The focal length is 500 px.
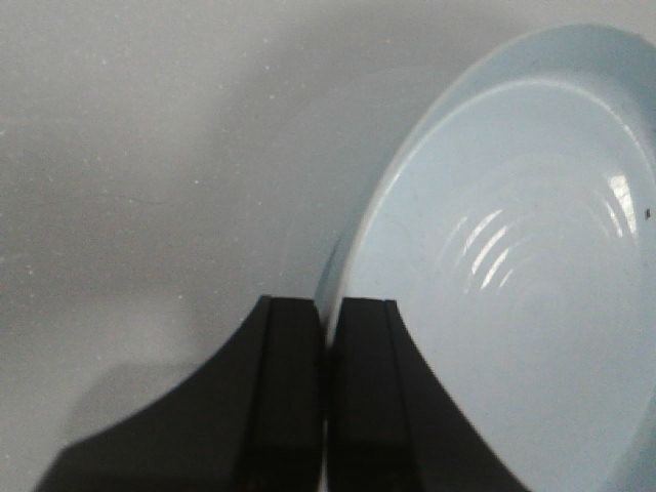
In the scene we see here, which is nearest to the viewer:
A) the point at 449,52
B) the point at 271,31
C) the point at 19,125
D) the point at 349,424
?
the point at 349,424

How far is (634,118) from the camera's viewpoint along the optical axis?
0.584 feet

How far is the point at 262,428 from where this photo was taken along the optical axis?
7.3 cm

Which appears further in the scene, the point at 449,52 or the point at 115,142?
the point at 449,52

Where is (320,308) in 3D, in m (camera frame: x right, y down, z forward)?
(-0.002, 0.024, 0.144)

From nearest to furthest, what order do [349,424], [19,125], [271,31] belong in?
[349,424]
[19,125]
[271,31]

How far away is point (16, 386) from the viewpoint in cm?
13.1

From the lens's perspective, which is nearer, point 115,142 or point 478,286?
point 115,142

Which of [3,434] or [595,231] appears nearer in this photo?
[3,434]

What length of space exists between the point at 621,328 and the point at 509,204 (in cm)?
7.4

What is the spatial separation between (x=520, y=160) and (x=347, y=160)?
0.055 meters

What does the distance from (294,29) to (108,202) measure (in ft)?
0.241

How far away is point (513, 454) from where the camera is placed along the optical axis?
0.171 meters

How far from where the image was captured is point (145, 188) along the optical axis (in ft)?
0.456

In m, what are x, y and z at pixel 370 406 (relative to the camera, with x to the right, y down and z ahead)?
(0.006, 0.028, 0.078)

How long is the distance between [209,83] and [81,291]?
0.067 meters

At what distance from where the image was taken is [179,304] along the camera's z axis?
0.147 metres

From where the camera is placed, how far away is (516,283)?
16.5 cm

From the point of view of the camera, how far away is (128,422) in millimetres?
70

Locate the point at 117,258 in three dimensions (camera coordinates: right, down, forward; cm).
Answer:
(-5.8, 1.0, 13.8)

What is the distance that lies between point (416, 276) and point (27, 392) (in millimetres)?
110

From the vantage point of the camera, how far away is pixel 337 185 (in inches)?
6.35

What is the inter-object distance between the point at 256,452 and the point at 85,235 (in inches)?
3.50
